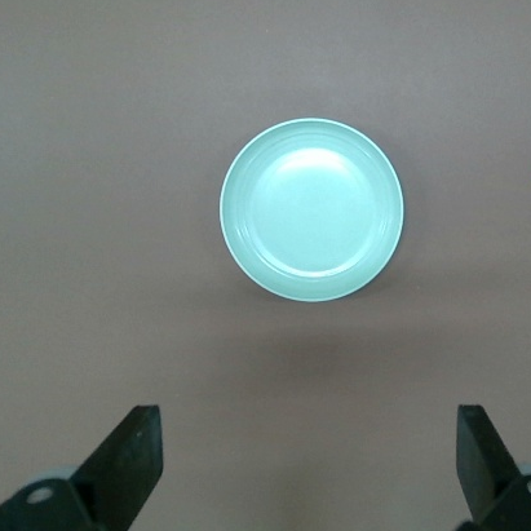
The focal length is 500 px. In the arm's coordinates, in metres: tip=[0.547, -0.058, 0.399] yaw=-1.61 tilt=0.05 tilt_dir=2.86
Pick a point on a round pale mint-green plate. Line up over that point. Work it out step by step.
Round pale mint-green plate: at (310, 194)
Where the gripper would land: (338, 232)
Gap right in the picture ≈ -0.030 m
Gap up in the picture ≈ 0.042 m
Picture right, in the arm's axes = (cos(yaw), sin(yaw)) = (cos(-1.61), sin(-1.61)) = (-0.039, -0.999)
Picture up, in the arm's axes = (-sin(yaw), cos(yaw)) = (0.999, -0.039)
Move = gap right · picture right + gap up · picture up = -0.030 · (-0.039, -0.999) + 0.042 · (0.999, -0.039) = (0.043, 0.028) m
Goal = tip + move = (0.547, -0.058) + (0.043, 0.028) = (0.590, -0.030) m
Length of the move = √(0.043² + 0.028²) = 0.051 m
Lined up before the move (within 0.02 m)? 0.051 ≥ 0.02, so no
